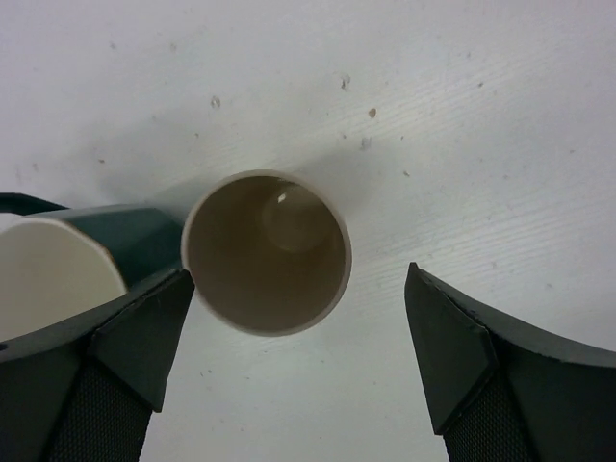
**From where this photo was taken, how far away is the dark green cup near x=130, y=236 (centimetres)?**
Approximately 19.6 centimetres.

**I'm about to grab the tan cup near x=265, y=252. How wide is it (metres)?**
Probably around 0.077 metres.

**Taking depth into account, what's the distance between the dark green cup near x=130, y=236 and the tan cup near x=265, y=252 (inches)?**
About 3.5 inches.

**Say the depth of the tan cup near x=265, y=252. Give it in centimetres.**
25.8 centimetres, roughly.

